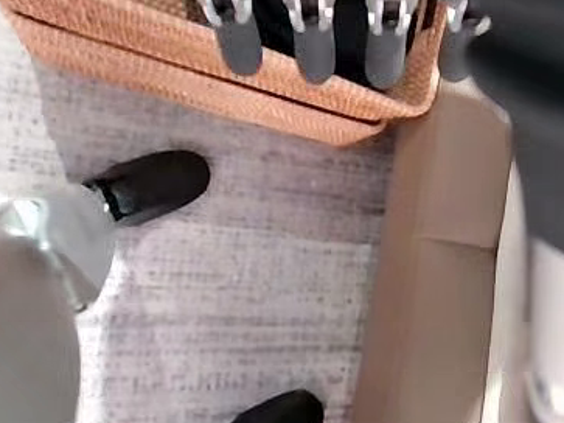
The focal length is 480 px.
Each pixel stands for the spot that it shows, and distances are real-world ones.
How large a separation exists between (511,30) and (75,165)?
0.571 m

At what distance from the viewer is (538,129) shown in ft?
0.210

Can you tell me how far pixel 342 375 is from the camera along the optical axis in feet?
2.082

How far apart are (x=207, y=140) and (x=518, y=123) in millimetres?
556

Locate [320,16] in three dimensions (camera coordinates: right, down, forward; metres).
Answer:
(0.014, -0.067, 0.170)

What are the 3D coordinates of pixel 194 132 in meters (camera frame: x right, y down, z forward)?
(-0.099, -0.092, 0.604)

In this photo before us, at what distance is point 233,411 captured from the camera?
0.614 m

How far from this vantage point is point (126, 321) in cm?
59.4

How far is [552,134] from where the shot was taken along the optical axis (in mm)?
62

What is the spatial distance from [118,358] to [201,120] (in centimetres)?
29.0

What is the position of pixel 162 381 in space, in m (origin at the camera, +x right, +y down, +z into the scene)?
(-0.137, 0.201, 0.602)

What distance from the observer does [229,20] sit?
0.158m

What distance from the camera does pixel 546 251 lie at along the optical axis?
0.285 feet

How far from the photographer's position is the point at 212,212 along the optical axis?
0.610 meters

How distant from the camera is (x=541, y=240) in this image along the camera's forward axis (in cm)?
8.7
